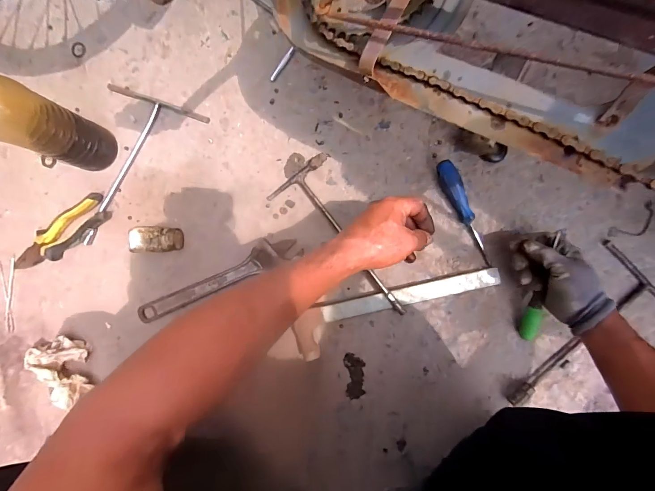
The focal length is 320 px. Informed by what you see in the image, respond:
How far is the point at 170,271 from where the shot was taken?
0.53 meters

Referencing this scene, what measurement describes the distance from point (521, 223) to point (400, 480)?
1.502 ft

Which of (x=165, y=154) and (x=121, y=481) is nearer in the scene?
(x=121, y=481)

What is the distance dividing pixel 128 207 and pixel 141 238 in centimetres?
8.2

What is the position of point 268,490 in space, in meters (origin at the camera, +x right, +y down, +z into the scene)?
(-0.098, 0.404, 0.520)

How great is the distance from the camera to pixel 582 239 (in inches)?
19.76

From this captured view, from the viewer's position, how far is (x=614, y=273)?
0.49 m

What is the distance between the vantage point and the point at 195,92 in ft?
1.74

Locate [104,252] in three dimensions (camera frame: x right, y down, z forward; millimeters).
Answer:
(-380, 12, 539)

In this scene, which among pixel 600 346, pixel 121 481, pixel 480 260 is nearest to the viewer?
pixel 121 481

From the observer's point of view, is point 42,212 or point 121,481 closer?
point 121,481

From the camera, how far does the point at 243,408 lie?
1.726 ft

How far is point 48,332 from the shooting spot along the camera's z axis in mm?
551

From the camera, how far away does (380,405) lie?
0.52 meters

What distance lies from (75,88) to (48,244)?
10.74 inches

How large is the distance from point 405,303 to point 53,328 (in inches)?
23.78

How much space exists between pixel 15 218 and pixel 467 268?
2.541 feet

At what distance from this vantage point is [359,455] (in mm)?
516

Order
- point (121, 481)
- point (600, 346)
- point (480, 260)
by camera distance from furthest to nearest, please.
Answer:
1. point (480, 260)
2. point (600, 346)
3. point (121, 481)

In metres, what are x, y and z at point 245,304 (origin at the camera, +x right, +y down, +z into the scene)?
(-0.069, 0.050, 0.268)

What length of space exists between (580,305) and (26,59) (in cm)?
94.5

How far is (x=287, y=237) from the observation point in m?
0.52
